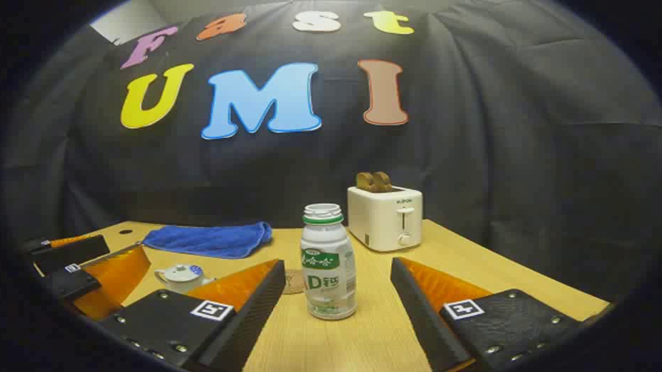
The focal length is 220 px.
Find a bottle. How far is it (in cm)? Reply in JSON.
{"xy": [328, 259], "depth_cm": 20.3}
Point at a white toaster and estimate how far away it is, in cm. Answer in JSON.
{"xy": [385, 213], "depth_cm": 40.9}
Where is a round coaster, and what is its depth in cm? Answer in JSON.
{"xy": [293, 287], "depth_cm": 30.1}
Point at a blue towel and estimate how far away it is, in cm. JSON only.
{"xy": [212, 241], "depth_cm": 45.4}
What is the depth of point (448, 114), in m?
0.566
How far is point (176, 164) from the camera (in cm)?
56.6
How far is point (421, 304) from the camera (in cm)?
8.3
